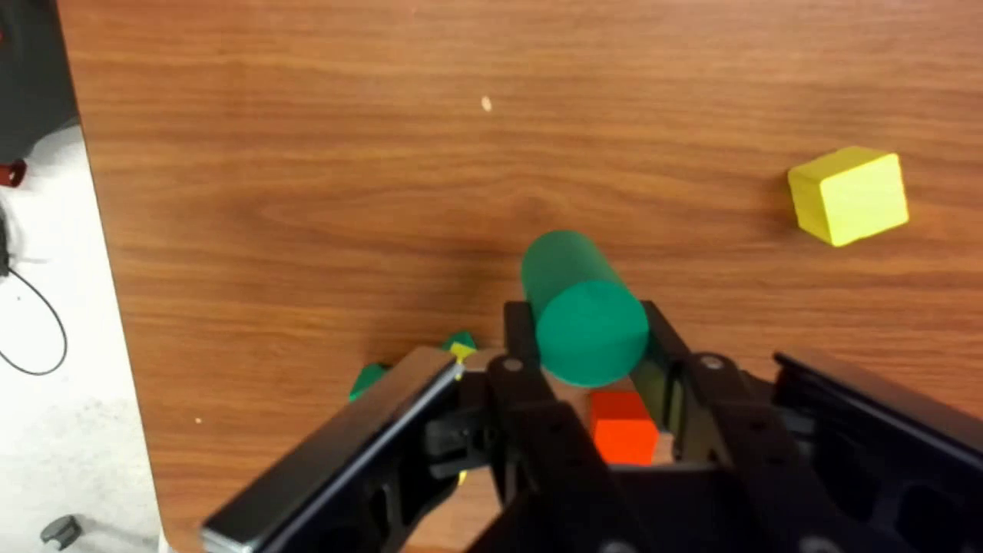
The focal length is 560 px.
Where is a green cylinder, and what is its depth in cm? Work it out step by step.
Location: (588, 313)
Opposite edges: (534, 319), (632, 295)
Apparent size = sqrt((632 - 534)**2 + (319 - 295)**2) = 101 px
Real size ~ 2.6 cm
Depth = focal length * real size / apparent size = 560 * 2.6 / 101 = 14.4 cm
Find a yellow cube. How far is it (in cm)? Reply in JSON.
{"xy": [848, 187], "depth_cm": 21.9}
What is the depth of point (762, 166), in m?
0.248
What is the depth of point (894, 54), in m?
0.230
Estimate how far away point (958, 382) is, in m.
0.274
